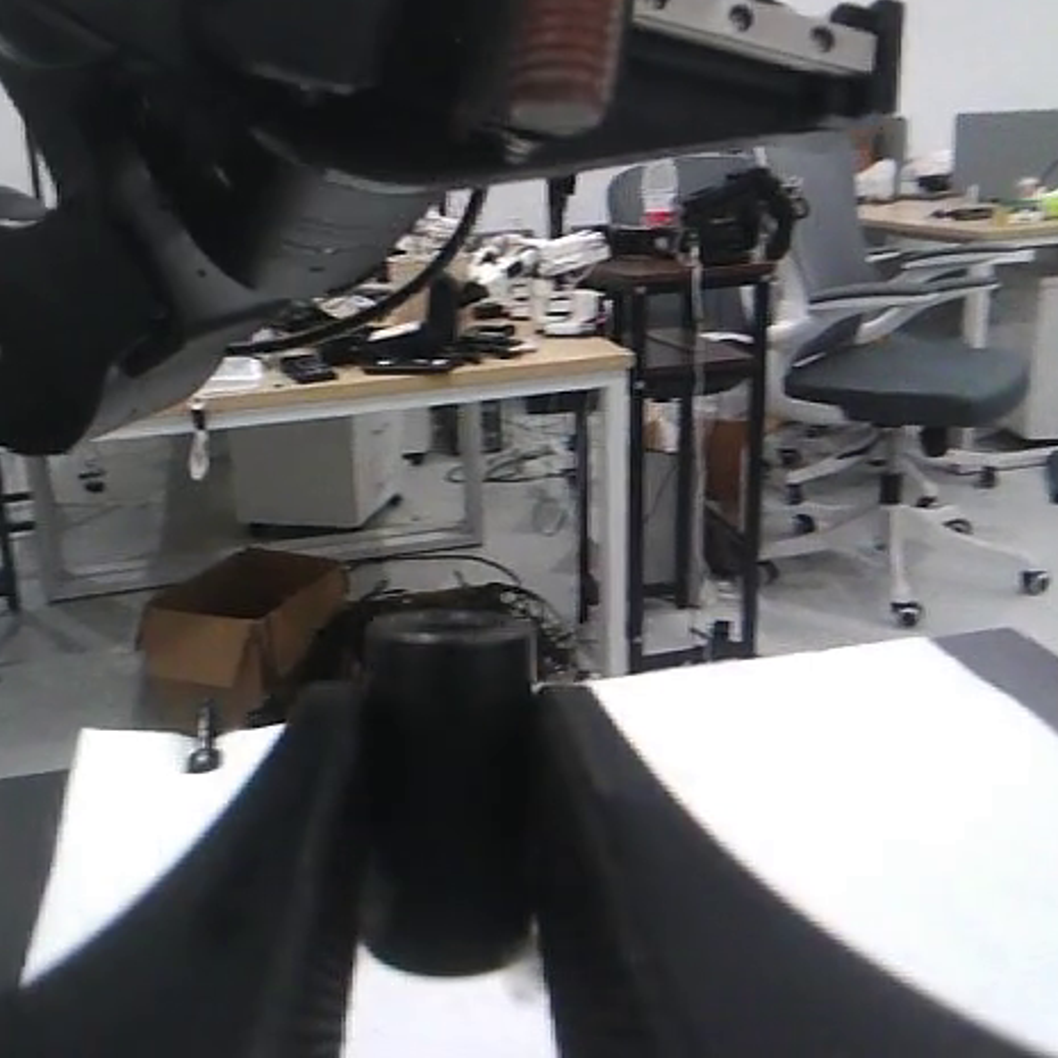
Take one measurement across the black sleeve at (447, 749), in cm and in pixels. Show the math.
Physical span: about 3.5 cm
Edge pixels: (444, 977), (450, 608)
Span in the image = sqrt((450 - 444)^2 + (977 - 608)^2) = 369 px
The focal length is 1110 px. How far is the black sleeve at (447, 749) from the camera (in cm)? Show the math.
Depth = focal length * physical span / span in the image = 1110 * 3.5 / 369 = 10.5 cm
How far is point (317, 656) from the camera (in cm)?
213.7
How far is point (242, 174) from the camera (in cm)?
21.0
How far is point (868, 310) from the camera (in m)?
2.621
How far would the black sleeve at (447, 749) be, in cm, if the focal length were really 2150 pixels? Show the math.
Depth = focal length * physical span / span in the image = 2150 * 3.5 / 369 = 20.4 cm
